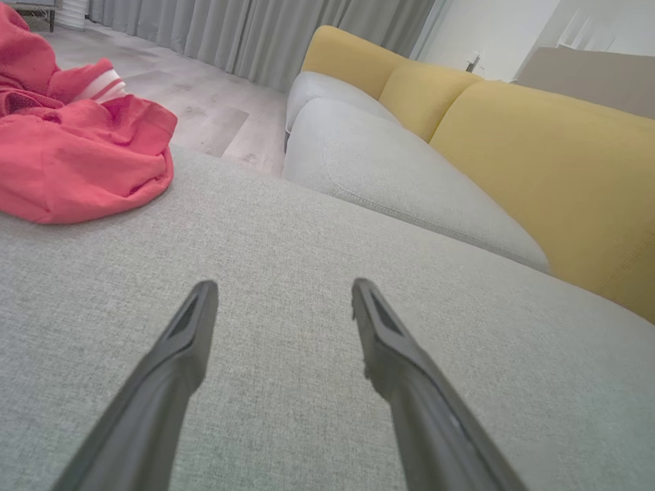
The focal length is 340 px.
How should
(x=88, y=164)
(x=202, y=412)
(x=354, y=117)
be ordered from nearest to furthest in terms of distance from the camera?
1. (x=202, y=412)
2. (x=88, y=164)
3. (x=354, y=117)

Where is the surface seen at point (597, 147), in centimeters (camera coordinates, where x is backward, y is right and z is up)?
(-84.7, 61.0, 22.3)

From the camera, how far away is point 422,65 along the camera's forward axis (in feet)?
7.198

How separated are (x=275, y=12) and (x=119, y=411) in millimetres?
3794

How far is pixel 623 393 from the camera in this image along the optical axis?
1.037 feet

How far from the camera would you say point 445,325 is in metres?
0.284

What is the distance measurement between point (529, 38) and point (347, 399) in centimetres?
212.5

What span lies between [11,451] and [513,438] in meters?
0.265

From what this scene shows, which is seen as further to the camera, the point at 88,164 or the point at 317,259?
the point at 317,259

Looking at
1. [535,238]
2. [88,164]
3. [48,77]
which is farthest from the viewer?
[535,238]

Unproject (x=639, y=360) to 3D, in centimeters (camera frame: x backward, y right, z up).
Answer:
(-39.7, 34.1, -12.6)

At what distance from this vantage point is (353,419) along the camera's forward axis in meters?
0.183

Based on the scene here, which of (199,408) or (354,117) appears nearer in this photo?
(199,408)

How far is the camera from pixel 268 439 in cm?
15.6

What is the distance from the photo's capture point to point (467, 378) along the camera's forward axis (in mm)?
243

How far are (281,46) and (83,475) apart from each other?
3.789 meters

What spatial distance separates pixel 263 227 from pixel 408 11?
12.185 ft

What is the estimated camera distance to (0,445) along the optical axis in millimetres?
110

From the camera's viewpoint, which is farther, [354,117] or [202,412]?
[354,117]

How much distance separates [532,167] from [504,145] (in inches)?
7.11

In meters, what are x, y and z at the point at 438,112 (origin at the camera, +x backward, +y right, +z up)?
(-1.697, 0.513, 0.618)

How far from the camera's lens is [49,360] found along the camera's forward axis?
0.456 ft

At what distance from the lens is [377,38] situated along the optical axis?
3.347 meters
